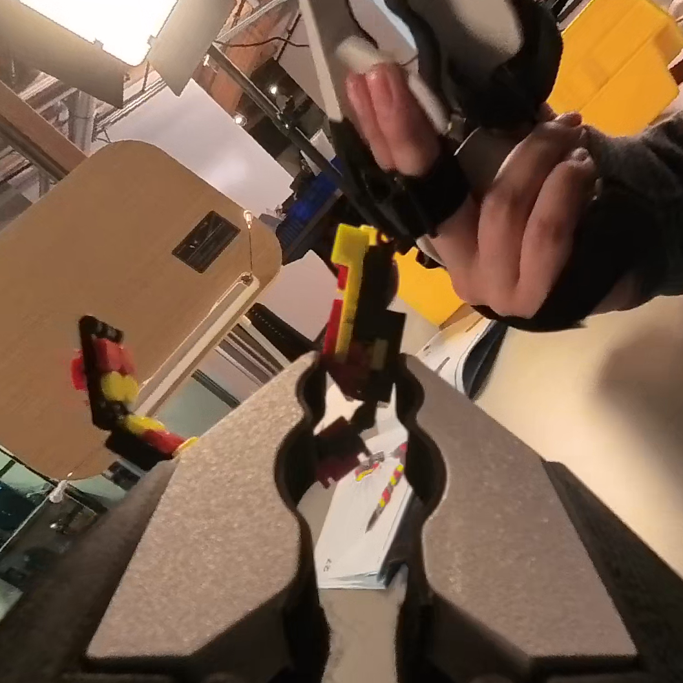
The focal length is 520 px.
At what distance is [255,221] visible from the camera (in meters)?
0.610

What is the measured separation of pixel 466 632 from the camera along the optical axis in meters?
0.062

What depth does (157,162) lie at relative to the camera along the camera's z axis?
0.621 m

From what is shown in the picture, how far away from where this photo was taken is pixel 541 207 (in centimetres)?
18.7

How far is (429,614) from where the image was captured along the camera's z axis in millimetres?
65

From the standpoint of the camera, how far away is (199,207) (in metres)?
0.608

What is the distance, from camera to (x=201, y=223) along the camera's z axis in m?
0.600

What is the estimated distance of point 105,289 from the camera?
0.552 m

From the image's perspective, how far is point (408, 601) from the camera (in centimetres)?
23.1
